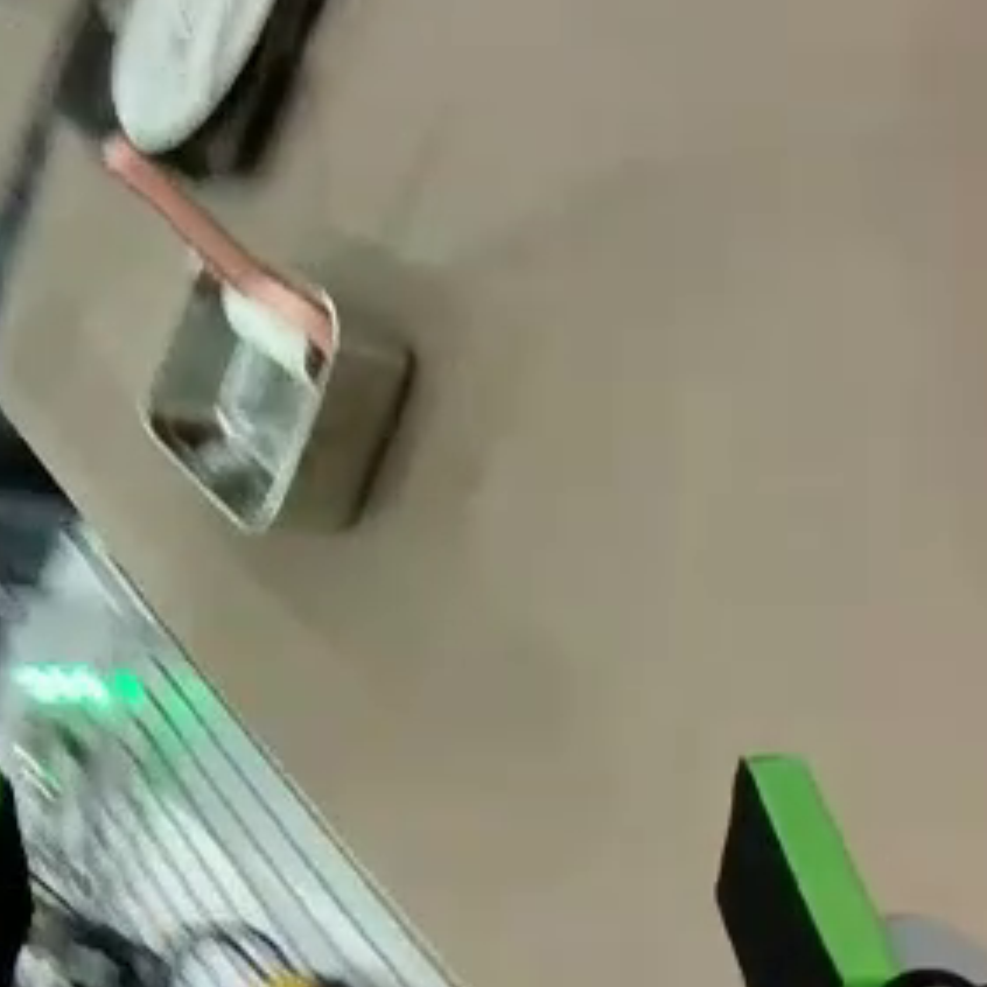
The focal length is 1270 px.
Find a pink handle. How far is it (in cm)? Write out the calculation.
Location: (236, 264)
Edge pixels: (103, 150), (330, 343)
Apparent span = √((330 - 103)² + (343 - 150)²) = 298 px
Physical span ≈ 15.0 cm
Depth = focal length · physical span / apparent span = 1270 · 15.0 / 298 = 63.9 cm
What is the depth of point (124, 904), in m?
1.067
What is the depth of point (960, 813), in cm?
37.6
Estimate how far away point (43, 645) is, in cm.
110.4
